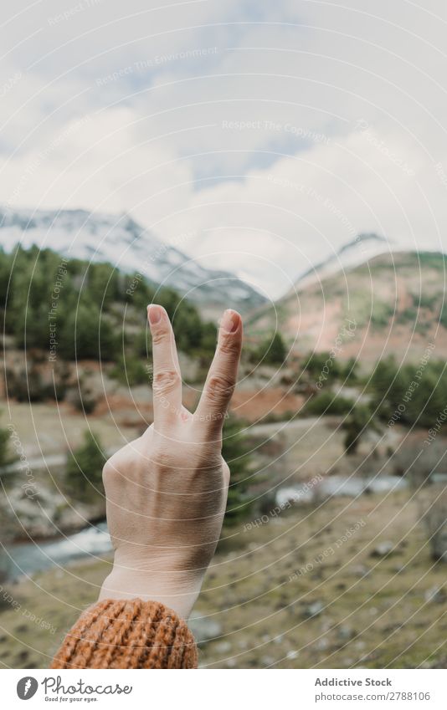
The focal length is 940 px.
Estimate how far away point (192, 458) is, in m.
0.726
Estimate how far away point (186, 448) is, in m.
0.726
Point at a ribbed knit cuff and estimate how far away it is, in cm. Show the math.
Position in the image: (127, 639)
Edges: (64, 641), (192, 637)
Span in the image = sqrt((192 - 64)^2 + (641 - 637)^2) = 128 px
Physical span: about 8.3 cm
Depth = focal length * physical span / span in the image = 940 * 8.3 / 128 = 61.0 cm
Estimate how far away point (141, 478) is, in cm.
73.8
